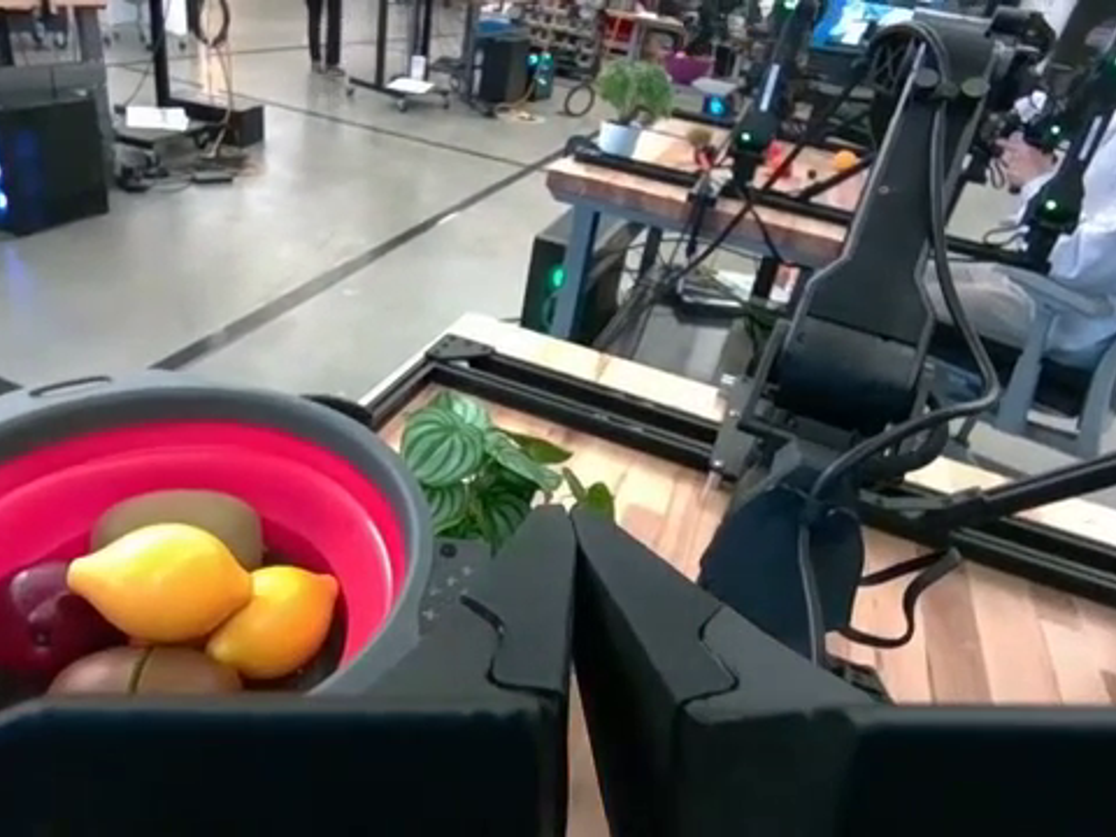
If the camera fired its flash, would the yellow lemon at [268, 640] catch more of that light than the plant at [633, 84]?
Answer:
Yes
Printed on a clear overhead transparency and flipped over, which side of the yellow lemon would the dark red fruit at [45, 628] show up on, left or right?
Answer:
Right
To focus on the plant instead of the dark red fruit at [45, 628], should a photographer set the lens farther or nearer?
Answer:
Farther
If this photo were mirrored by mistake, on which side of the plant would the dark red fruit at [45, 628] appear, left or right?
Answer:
Right
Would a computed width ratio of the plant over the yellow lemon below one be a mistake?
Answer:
Yes
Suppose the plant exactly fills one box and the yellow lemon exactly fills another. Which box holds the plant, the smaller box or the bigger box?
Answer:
The bigger box
